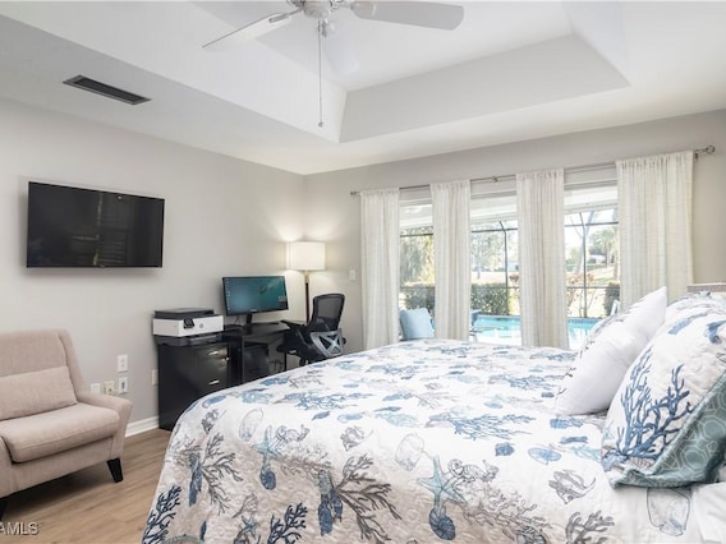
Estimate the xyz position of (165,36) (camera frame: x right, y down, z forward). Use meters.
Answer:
(-1.15, -1.37, 2.75)

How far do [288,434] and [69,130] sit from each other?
3.07 meters

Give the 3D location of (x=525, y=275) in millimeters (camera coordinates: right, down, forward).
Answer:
(1448, 29, 4238)

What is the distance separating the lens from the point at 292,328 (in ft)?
14.8

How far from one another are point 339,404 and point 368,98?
304 cm

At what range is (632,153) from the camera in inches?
152

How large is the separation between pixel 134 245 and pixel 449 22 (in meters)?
2.84

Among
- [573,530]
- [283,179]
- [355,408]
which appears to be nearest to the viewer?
[573,530]

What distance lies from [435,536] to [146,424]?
3.35 meters

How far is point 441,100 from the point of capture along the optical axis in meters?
3.74

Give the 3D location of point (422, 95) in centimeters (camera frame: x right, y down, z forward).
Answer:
(48, -142, 381)

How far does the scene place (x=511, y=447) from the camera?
130 cm

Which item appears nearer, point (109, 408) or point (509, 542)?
point (509, 542)

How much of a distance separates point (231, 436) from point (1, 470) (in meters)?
1.51

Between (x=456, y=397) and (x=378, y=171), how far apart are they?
3663 mm

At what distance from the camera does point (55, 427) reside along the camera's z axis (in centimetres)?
252

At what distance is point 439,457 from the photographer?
1305 millimetres

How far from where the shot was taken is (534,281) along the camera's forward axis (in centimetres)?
421

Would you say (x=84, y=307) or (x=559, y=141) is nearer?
(x=84, y=307)

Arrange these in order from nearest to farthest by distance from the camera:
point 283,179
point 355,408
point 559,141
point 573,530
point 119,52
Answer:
point 573,530 < point 355,408 < point 119,52 < point 559,141 < point 283,179

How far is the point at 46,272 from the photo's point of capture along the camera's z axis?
329 cm

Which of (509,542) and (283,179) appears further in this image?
(283,179)

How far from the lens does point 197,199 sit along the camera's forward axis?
14.3ft
